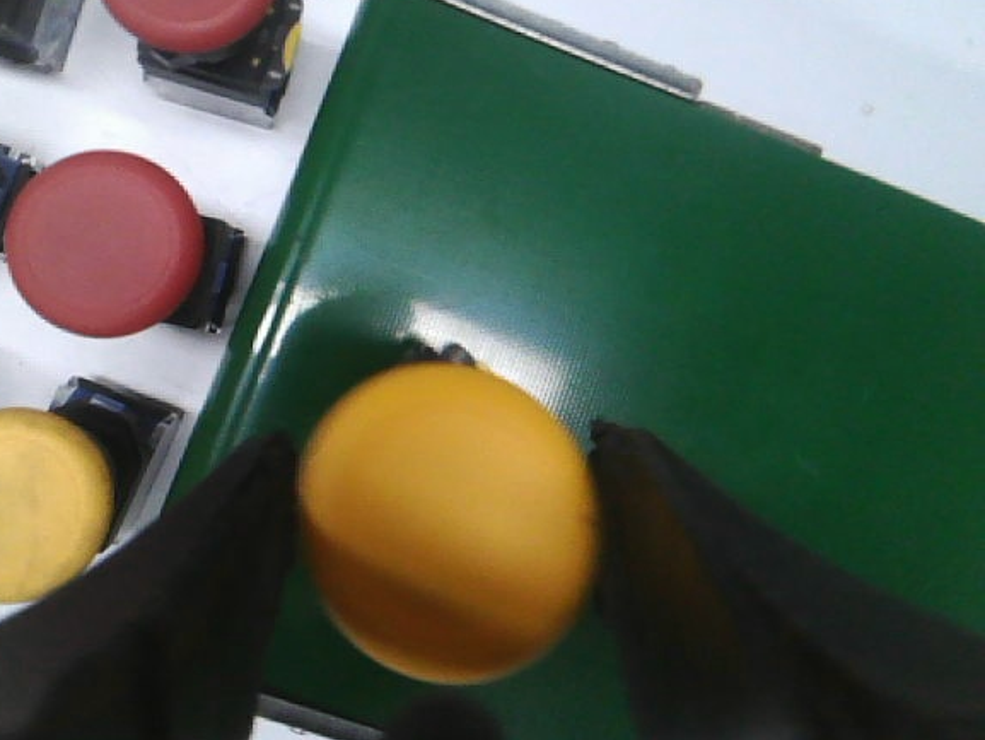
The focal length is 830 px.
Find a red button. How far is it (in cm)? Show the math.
Position in the image: (103, 229)
Endpoints: (17, 287), (190, 201)
Apparent size = sqrt((190 - 17)^2 + (287 - 201)^2) = 193 px
Actual size ≈ 3.8 cm
Distance = focal length * actual size / apparent size = 830 * 3.8 / 193 = 16.3 cm
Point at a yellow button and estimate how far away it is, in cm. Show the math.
Position in the image: (12, 501)
Endpoints: (12, 409), (12, 600)
Apparent size = 600 - 409 = 191 px
Actual size ≈ 3.7 cm
Distance = focal length * actual size / apparent size = 830 * 3.7 / 191 = 16.1 cm
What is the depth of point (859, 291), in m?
0.192
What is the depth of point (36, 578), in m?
0.165
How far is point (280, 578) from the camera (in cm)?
11.8
